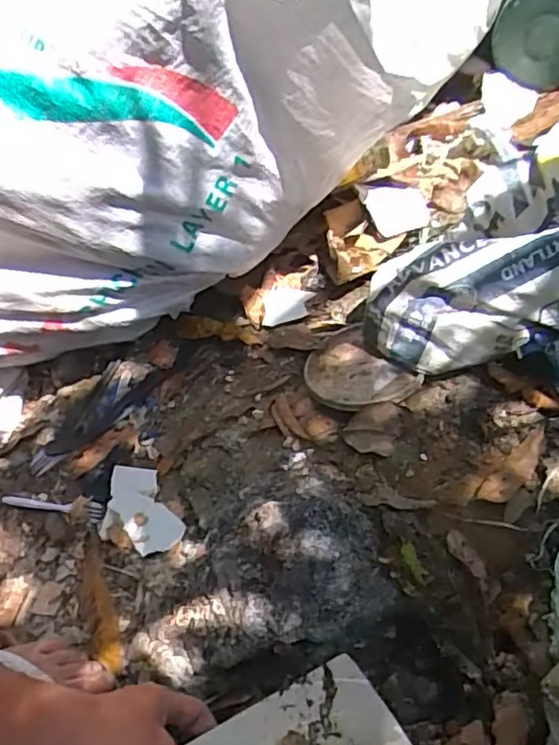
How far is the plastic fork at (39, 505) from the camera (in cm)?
76.8
